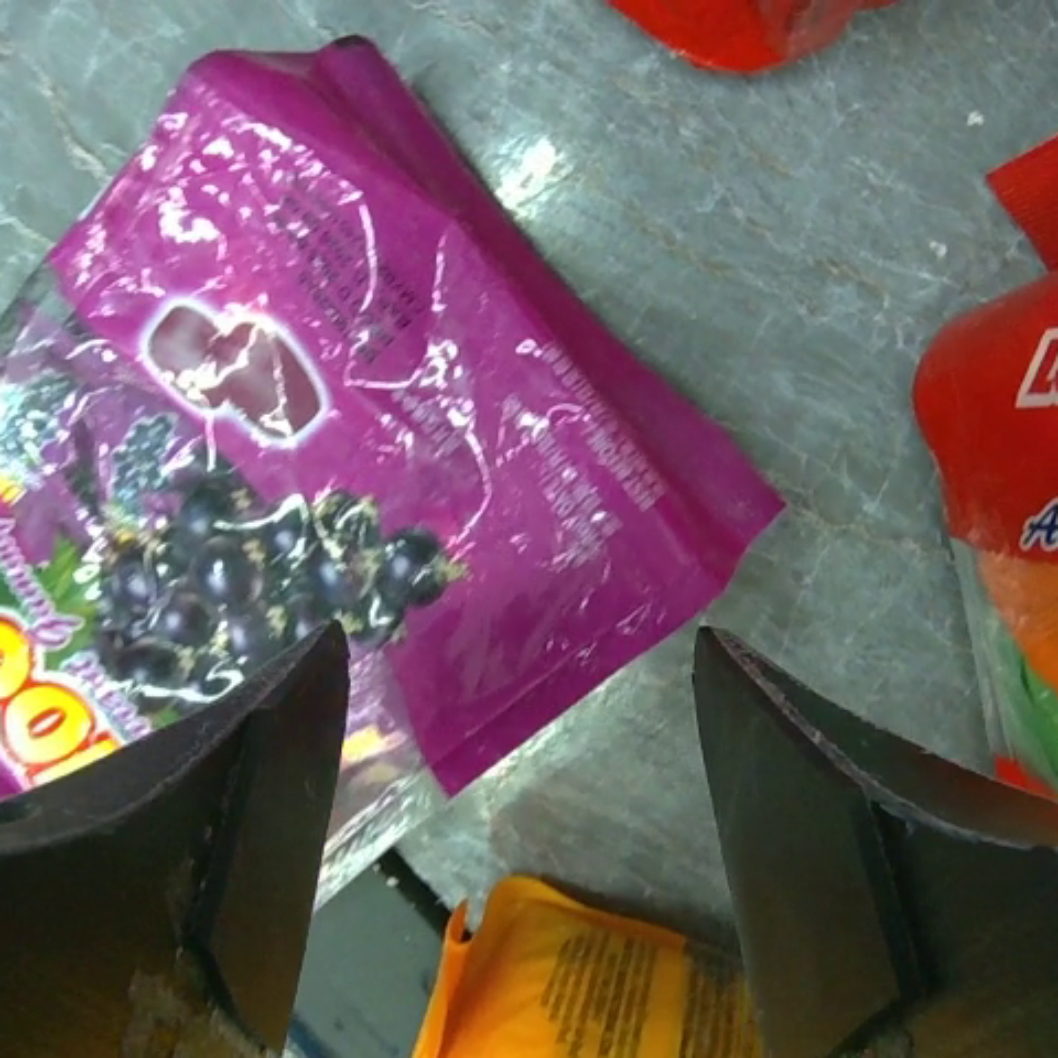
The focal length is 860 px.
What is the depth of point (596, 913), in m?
0.217
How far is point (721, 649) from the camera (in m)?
0.132
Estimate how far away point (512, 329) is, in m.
0.149
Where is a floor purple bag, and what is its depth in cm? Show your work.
Position in the image: (294, 391)
Endpoints: (37, 273), (486, 767)
Size in pixels = sqrt((486 - 37)**2 + (767 - 273)**2) = 668 px
Physical size ~ 12.9 cm
Depth = focal length * physical size / size in pixels = 860 * 12.9 / 668 = 16.6 cm
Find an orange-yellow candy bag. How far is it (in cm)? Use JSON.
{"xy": [558, 979], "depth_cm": 19.2}
